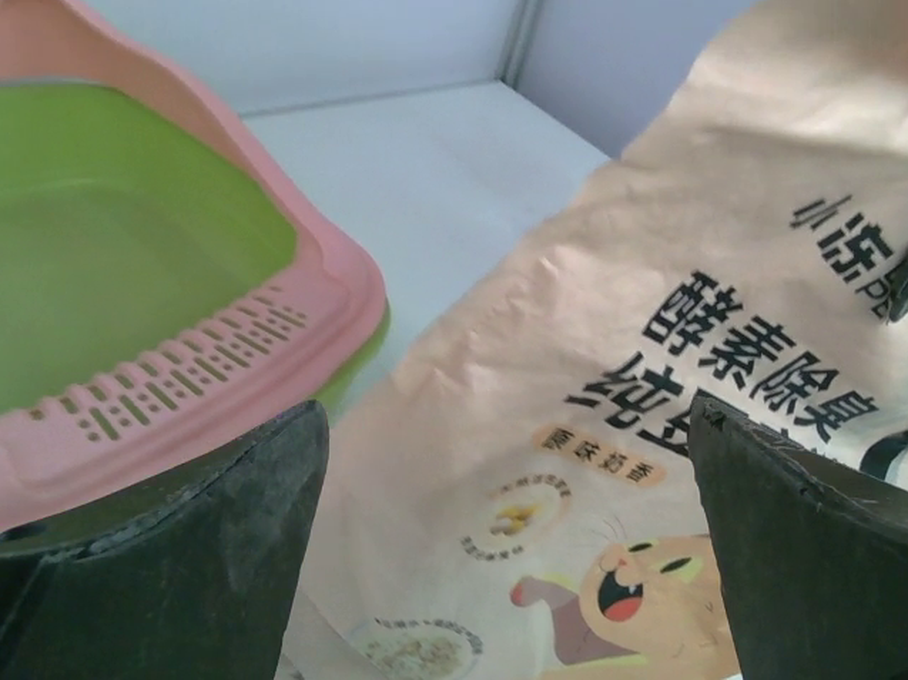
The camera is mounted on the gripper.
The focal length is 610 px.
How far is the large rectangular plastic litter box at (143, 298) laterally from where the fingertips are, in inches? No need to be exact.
I'd say 11 inches left.
